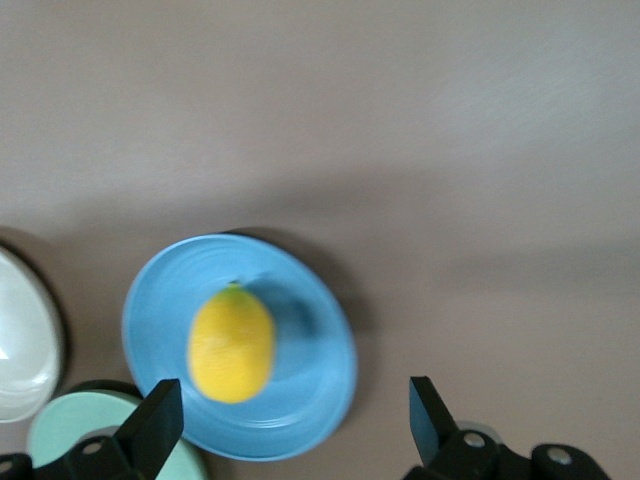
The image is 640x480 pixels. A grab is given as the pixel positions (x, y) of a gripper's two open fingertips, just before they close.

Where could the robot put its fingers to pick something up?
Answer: [[197, 303], [271, 390]]

